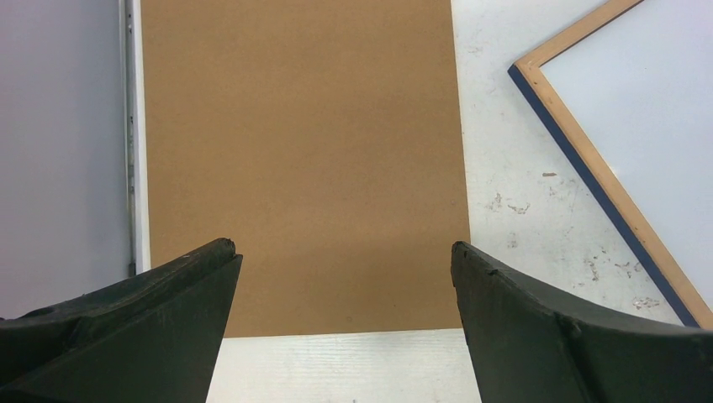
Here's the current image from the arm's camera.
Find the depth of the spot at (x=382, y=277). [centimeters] 33.6
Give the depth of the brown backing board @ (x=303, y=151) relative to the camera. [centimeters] 34.7
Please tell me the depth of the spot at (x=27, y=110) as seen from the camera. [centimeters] 28.9
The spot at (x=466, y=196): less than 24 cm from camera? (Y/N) N.
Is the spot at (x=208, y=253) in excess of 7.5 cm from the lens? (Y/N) Y.
